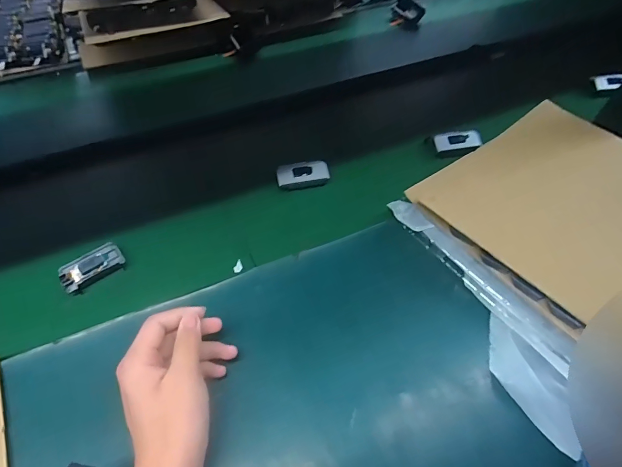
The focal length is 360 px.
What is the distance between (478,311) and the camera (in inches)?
17.07

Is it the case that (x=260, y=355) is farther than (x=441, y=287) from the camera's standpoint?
No

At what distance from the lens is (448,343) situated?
1.346 ft

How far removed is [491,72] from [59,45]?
1207mm

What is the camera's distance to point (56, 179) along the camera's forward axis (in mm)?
618

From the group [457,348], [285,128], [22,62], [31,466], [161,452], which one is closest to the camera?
[161,452]

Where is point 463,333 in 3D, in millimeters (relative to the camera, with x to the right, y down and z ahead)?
(163, 108, 418)

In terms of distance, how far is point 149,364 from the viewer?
0.942ft

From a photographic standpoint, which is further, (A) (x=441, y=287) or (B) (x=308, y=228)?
(B) (x=308, y=228)

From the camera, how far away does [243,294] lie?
0.413 meters

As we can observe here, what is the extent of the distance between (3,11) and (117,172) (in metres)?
0.554

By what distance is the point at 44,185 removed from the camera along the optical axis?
60.8 centimetres

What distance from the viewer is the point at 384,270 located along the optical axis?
1.471 feet

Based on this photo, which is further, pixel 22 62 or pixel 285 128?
pixel 285 128

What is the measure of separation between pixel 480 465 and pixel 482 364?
0.094 metres

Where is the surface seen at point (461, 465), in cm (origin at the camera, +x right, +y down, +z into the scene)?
(13.2, 20.7, 34.2)

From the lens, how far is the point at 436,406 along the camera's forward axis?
37.1 cm

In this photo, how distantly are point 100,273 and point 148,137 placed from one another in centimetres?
39.0

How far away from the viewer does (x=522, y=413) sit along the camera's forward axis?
373 mm

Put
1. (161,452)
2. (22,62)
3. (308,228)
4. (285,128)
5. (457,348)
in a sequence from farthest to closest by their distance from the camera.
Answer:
(285,128) → (22,62) → (308,228) → (457,348) → (161,452)

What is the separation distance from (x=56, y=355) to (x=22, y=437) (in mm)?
74

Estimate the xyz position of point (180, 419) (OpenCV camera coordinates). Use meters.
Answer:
(-0.102, 0.143, 0.272)

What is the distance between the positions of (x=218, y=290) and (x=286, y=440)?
17.0 cm
